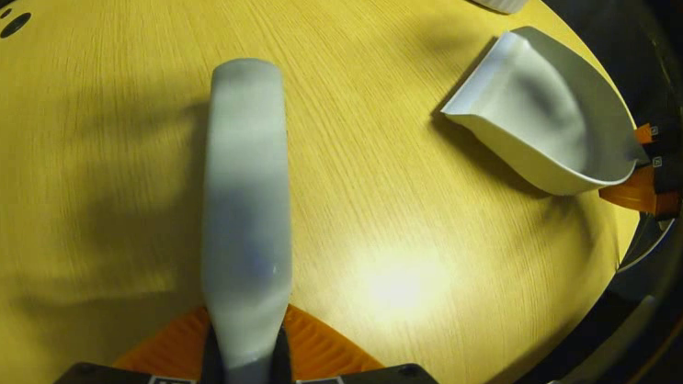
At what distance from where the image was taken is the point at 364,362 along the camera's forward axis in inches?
4.03

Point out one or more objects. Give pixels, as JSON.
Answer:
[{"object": "small white broom", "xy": [246, 195]}, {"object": "yellow wooden desktop", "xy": [87, 140]}, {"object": "dustpan", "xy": [542, 117]}]

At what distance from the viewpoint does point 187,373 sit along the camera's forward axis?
0.078 m

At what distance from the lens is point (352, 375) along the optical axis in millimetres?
88

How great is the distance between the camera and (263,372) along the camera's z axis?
0.096 metres
